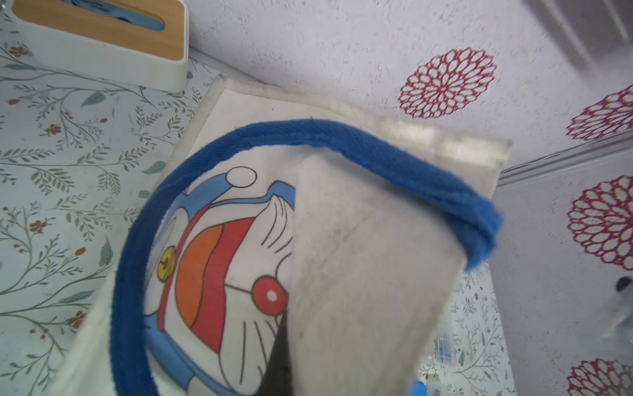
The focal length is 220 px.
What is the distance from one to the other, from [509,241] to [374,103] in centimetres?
61.7

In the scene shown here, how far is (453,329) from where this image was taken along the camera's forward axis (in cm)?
49.9

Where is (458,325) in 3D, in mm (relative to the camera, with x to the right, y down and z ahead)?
(365, 281, 510)

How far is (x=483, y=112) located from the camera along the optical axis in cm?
51.2

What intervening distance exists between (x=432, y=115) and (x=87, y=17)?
2.082 ft

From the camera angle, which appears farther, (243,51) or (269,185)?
(243,51)

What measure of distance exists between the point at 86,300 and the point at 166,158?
182 millimetres

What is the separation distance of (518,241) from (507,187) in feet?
0.545

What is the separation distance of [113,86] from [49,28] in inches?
2.96

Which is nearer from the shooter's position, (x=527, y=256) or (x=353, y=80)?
(x=353, y=80)

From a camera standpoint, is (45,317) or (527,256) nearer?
(45,317)

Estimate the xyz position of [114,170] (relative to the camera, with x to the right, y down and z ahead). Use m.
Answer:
(-0.242, -0.032, 0.287)

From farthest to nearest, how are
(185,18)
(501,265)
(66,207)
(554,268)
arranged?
1. (501,265)
2. (554,268)
3. (185,18)
4. (66,207)

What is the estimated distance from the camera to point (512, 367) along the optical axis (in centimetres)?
61.7

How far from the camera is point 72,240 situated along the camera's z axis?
25.0 cm

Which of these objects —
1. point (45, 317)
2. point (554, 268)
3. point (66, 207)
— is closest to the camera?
point (45, 317)

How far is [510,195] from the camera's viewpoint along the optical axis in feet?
2.354

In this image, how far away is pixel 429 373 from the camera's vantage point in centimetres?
43.6

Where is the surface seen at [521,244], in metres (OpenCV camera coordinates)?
(0.669, 0.136, 0.668)

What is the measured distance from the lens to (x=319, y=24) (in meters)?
0.366

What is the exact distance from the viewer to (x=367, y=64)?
1.396 feet

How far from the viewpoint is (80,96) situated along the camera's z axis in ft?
0.958

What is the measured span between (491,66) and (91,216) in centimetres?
67.3
